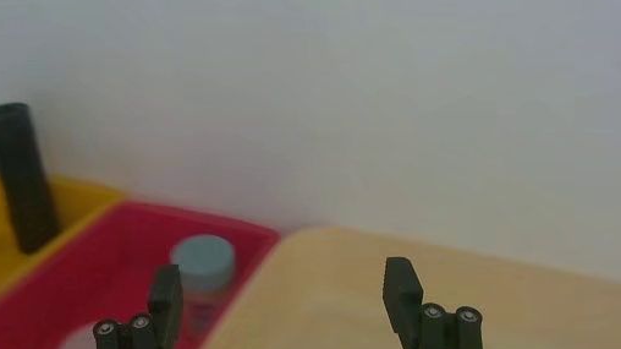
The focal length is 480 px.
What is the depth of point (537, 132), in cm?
32.2
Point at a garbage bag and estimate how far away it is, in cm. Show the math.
Pixel: (18, 178)
Endpoints: (0, 183), (44, 170)
Span in pixels = sqrt((44 - 0)^2 + (183 - 170)^2) = 46 px
Actual span: about 4.5 cm
Depth = focal length * actual span / span in pixels = 480 * 4.5 / 46 = 47.0 cm
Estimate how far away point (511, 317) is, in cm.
38.4
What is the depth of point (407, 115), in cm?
35.6
